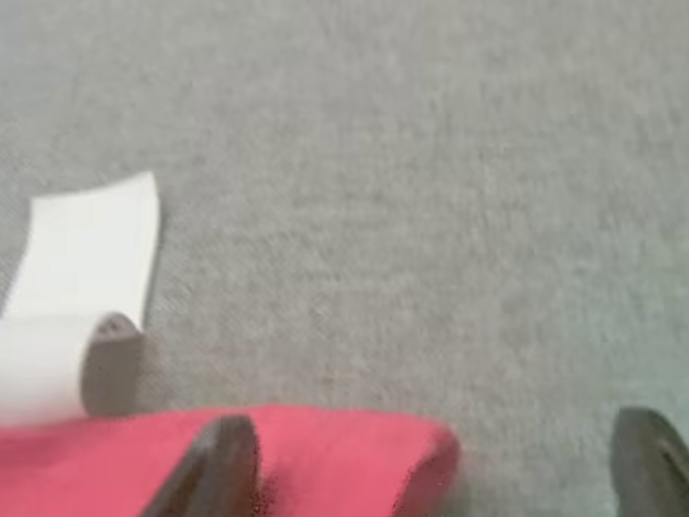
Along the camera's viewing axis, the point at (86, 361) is 13.3 centimeters out.
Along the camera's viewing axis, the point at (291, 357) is 13.4 centimeters out.
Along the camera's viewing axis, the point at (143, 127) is 18.1 centimeters out.
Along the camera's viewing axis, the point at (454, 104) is 16.5 centimeters out.
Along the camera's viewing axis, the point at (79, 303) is 15.0 centimeters out.
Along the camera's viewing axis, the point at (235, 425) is 10.6 centimeters out.
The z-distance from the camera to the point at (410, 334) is 13.2 centimeters.
